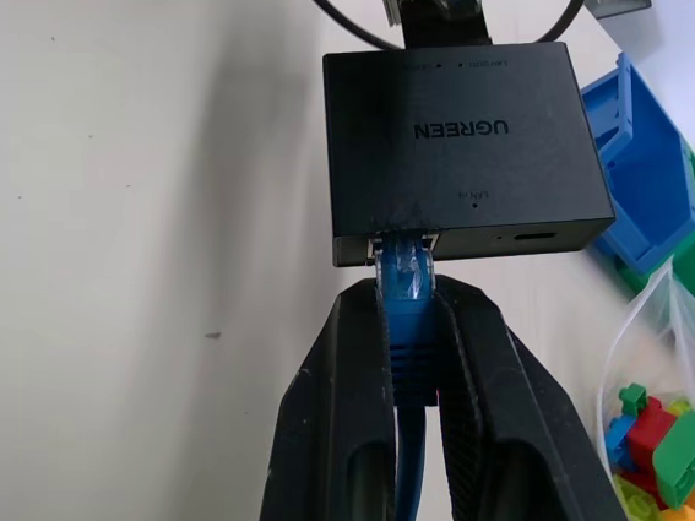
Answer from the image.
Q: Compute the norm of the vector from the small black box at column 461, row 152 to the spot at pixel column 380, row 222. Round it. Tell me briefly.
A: Roughly 3 cm.
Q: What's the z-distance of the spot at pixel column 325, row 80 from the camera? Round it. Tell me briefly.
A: About 11 cm from the camera.
